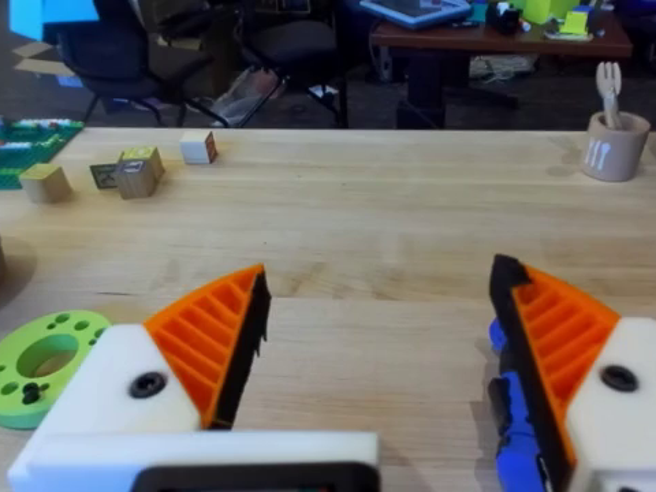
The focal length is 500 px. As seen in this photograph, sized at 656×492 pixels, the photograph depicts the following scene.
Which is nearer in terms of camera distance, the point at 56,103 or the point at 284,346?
the point at 284,346

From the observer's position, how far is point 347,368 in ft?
1.137

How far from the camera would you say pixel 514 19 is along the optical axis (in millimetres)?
1208

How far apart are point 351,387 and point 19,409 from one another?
20.1 centimetres

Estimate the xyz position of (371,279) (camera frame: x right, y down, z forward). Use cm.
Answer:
(3.6, 2.7, 40.8)

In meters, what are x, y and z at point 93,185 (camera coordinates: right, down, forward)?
(-0.236, -0.062, 0.528)

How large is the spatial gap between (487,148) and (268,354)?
1.137ft

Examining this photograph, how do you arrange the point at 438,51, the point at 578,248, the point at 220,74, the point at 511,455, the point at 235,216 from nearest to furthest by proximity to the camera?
1. the point at 511,455
2. the point at 578,248
3. the point at 235,216
4. the point at 438,51
5. the point at 220,74

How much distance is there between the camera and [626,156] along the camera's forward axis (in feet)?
1.595

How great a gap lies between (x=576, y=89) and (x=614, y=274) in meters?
2.613

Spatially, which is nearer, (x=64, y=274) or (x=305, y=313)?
(x=305, y=313)

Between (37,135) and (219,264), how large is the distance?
1.120 feet

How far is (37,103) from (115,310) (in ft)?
8.373

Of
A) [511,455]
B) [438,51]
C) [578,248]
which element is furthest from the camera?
[438,51]

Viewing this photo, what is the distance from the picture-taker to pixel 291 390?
0.336 m

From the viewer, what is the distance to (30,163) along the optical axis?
563 mm

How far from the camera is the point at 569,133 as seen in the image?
56.7 cm

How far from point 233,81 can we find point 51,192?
203.4 cm

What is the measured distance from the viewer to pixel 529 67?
2.805m

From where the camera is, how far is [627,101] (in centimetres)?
247.1

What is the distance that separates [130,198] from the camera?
1.657 ft

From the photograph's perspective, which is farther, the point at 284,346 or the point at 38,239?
the point at 38,239

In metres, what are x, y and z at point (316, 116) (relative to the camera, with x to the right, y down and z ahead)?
(-0.051, -0.599, 2.320)
